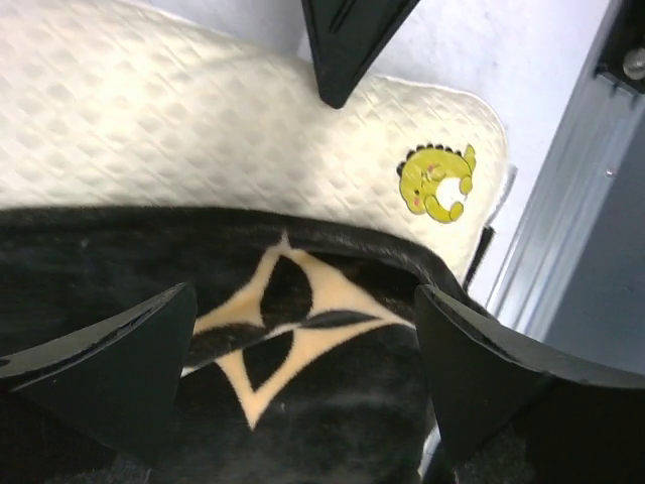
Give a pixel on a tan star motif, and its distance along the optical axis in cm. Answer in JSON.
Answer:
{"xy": [287, 323], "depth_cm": 23.8}

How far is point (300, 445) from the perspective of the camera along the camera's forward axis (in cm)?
26.4

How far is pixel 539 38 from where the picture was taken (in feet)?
1.172

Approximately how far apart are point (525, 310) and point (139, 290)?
379 millimetres

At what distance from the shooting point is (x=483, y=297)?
0.401 m

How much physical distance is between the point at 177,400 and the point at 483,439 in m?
0.198

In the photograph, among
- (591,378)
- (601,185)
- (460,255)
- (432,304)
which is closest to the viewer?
(591,378)

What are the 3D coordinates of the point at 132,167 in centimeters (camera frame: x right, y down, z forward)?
(-9.6, -4.0, 20.1)

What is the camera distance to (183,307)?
0.136 m

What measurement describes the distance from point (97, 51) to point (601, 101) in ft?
1.439

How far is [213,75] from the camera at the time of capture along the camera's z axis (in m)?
0.194

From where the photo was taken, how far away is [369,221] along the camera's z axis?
24.1cm

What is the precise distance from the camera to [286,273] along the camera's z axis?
9.28 inches

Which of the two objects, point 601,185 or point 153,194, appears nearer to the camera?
point 153,194

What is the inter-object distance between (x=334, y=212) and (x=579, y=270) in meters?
0.341

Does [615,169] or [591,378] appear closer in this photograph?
[591,378]

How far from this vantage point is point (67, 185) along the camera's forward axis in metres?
0.201

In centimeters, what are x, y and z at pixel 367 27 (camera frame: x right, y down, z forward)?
(2.2, -10.2, 18.3)
